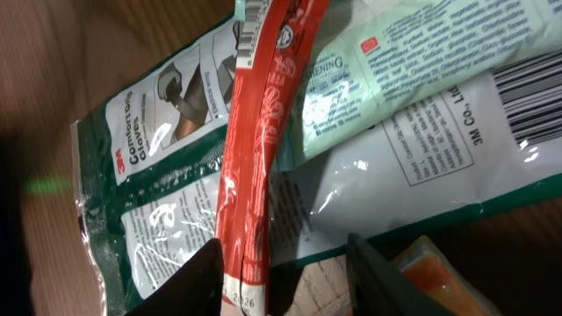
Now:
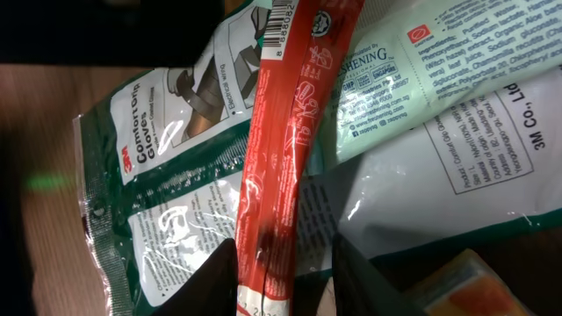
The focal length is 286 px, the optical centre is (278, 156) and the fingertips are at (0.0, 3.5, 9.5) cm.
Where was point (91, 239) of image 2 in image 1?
[87, 237]
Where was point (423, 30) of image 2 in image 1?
[373, 41]
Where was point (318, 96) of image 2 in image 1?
[283, 99]
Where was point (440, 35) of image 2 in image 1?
[385, 46]
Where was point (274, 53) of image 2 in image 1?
[245, 62]
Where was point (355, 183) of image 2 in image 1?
[323, 178]
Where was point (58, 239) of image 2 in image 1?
[55, 239]
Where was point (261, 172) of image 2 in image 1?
[236, 168]
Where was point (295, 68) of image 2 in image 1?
[263, 76]
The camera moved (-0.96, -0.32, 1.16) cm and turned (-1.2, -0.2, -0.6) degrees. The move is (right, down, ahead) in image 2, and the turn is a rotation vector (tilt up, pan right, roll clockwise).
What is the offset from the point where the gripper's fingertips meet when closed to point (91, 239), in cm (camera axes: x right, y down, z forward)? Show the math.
In image 1: (87, 237)
Lens distortion: small, but the shift is too small to rely on once the turn is undone
Estimated depth: about 17.9 cm
Right of the camera = (x - centre x) * depth / focal length = (91 - 278) * 17.9 / 286 = -11.7 cm
Down from the camera = (y - centre y) * depth / focal length = (239 - 156) * 17.9 / 286 = 5.2 cm
From the fingertips = (right, down, depth) - fingertips = (-11.7, 5.2, 17.9) - (0.0, 3.5, 9.5) = (-11.7, 1.7, 8.4) cm
If I closed now, would that point be between the fingertips? no
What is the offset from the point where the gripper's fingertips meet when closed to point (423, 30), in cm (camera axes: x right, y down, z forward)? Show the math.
In image 1: (373, 41)
Lens distortion: small
Without the rotation = (373, 41) rotated by (1.2, 0.2, 0.6) degrees = (376, 35)
Disparity in x = 376 - 423 = -47 px
Pixels from centre = 376 - 278 = 98 px
Depth = (focal length * move right - pixels from centre * move ahead) / disparity = (286 * (-0.96) - 98 * 1.16) / (-47) = (-274.56 - 113.68) / (-47) = -388.24 / (-47) = 8.3 cm
Right of the camera = (x - centre x) * depth / focal length = (423 - 278) * 8.3 / 286 = 4.2 cm
Down from the camera = (y - centre y) * depth / focal length = (30 - 156) * 8.3 / 286 = -3.7 cm
From the fingertips = (right, down, depth) - fingertips = (4.2, -3.7, 8.3) - (0.0, 3.5, 9.5) = (4.2, -7.2, -1.2) cm
If I closed now, would that point be between the fingertips? no
